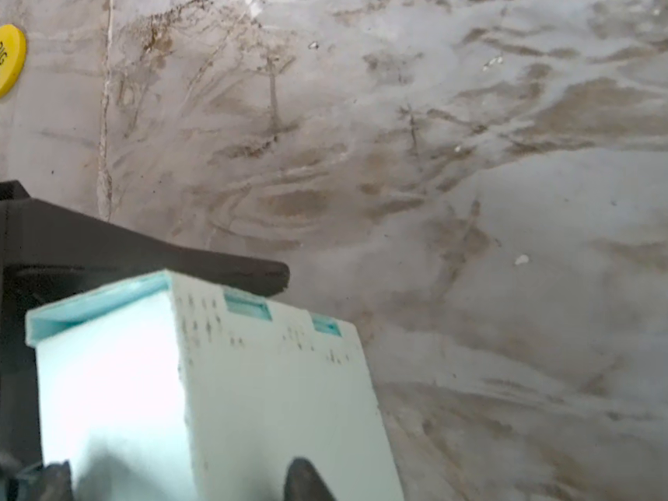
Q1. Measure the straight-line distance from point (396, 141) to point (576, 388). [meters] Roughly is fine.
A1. 0.08m

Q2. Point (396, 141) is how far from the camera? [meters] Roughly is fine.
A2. 0.19m

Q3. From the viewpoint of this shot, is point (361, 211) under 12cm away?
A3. no

